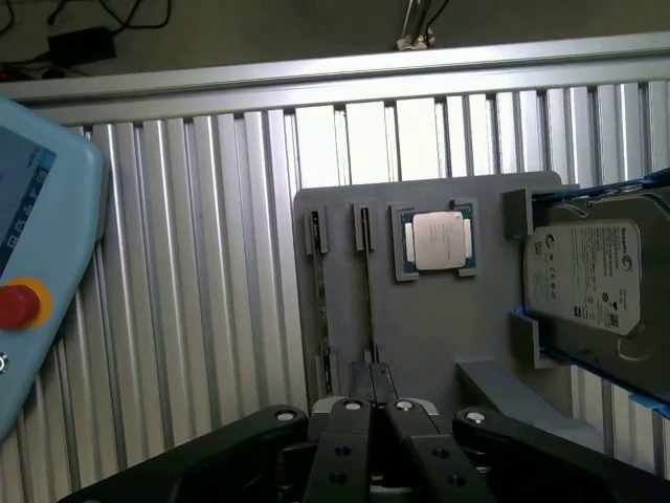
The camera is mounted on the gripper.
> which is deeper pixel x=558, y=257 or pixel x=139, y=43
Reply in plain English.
My answer is pixel x=139, y=43.
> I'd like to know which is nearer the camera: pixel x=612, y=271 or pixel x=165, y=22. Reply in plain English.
Pixel x=612, y=271, I think.
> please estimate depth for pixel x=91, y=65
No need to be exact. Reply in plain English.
It's 118 cm away.
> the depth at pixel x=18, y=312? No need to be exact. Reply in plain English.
I'd say 28 cm.
